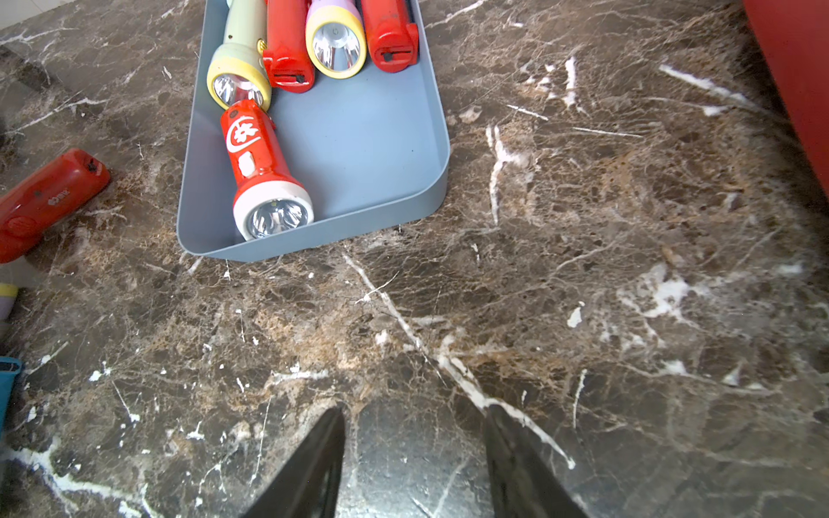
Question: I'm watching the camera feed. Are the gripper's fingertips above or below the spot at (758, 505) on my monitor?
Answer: above

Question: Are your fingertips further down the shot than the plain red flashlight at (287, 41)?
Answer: yes

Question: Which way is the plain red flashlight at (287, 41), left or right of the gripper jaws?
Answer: left

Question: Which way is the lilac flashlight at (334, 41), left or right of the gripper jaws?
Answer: left

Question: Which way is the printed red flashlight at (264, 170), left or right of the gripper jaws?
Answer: left

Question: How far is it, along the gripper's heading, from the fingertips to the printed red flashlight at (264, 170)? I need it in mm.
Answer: ~134 mm

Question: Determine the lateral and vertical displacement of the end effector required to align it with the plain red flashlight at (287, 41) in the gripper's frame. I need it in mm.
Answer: left 101 mm, up 128 mm

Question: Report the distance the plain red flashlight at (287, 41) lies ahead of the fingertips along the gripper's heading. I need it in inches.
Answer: ~8.4 in

